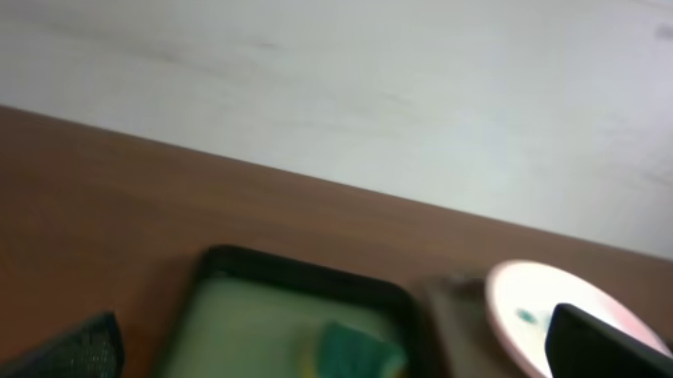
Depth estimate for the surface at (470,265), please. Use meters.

Around 0.544 m.

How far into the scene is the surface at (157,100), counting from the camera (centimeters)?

60.1 cm from the camera.

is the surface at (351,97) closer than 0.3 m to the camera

no

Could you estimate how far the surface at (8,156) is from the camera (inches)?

Roughly 18.7 in from the viewpoint.

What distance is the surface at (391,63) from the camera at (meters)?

Close to 0.592 m.

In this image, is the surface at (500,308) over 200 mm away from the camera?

yes

